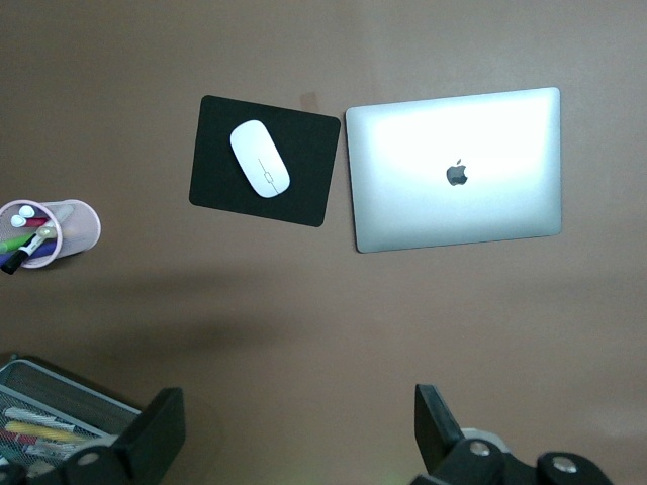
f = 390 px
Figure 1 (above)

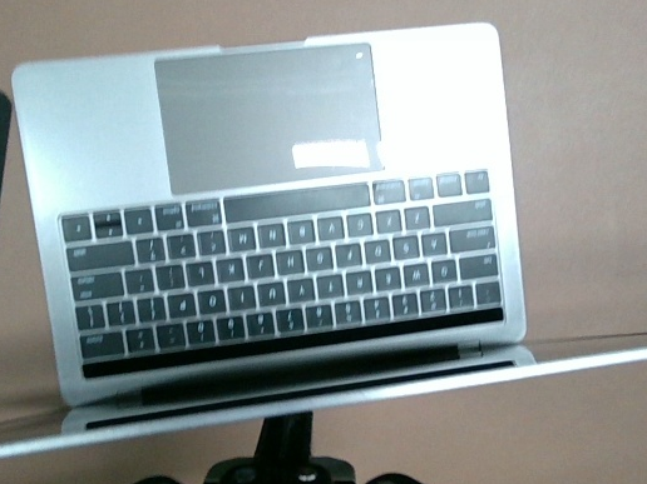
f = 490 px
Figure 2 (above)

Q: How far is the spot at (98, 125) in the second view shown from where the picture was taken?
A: approximately 29.7cm
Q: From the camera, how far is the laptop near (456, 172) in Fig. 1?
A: approximately 56.8cm
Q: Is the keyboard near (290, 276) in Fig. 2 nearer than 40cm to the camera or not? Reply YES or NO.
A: YES
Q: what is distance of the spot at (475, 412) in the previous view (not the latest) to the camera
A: approximately 63.2cm
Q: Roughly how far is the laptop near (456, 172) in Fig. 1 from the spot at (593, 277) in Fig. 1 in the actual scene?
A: approximately 27.0cm
